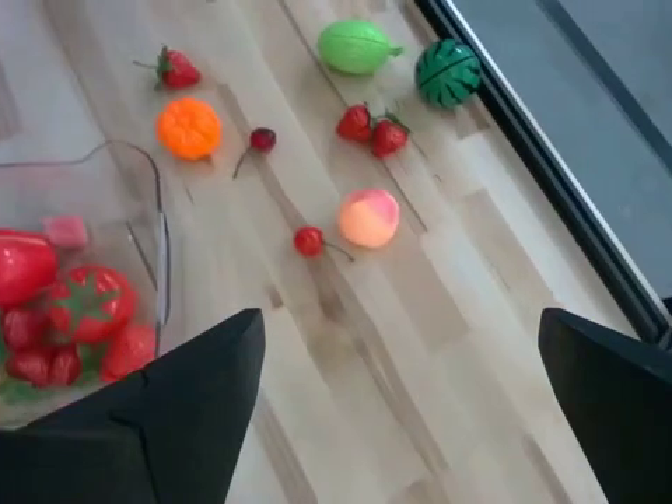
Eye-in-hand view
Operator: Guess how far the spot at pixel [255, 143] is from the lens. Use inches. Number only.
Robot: 16.4
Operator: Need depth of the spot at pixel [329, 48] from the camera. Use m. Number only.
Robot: 0.433
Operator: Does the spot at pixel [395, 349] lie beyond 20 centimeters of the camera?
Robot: Yes
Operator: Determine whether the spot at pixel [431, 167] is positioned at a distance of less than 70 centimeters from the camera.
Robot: Yes
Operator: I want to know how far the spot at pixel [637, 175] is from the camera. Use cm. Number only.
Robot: 151.9
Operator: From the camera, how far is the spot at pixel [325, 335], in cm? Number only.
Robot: 38.2
